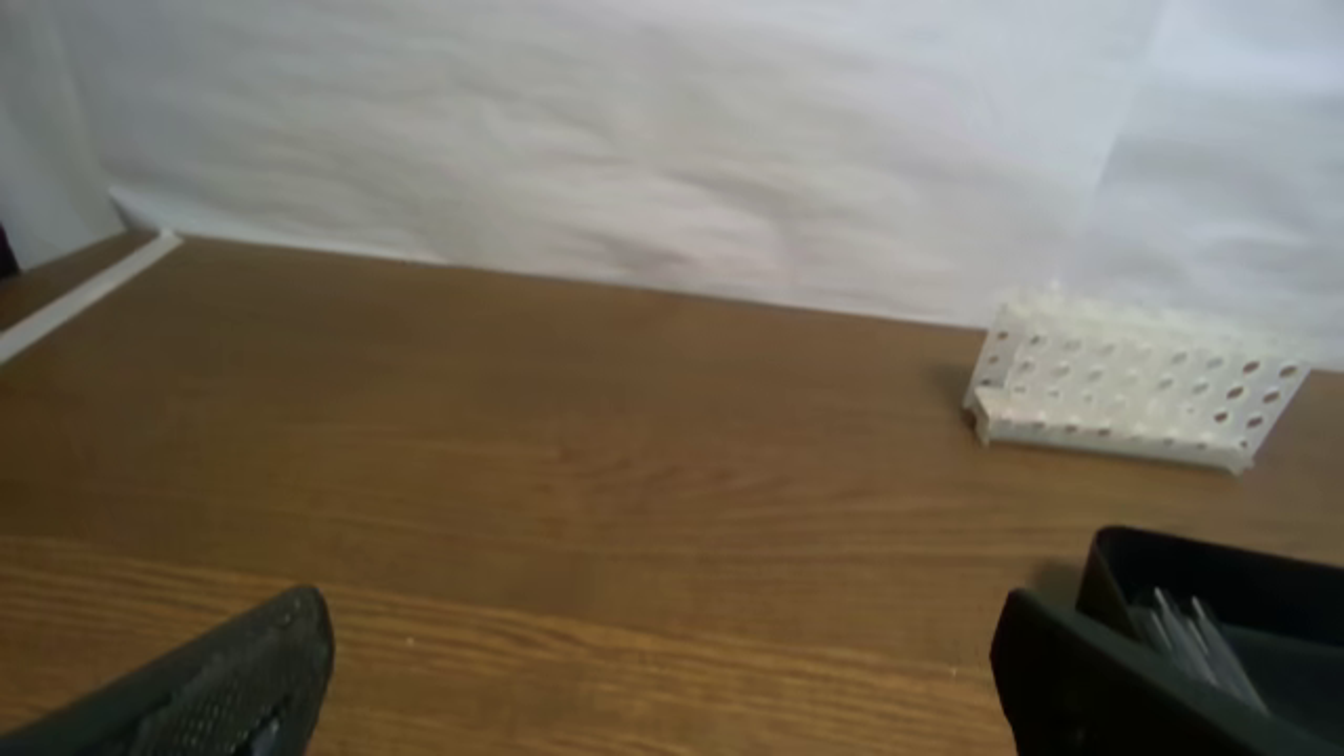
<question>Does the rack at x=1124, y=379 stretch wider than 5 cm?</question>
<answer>Yes</answer>
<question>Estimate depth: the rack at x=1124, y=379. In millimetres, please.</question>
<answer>~443 mm</answer>
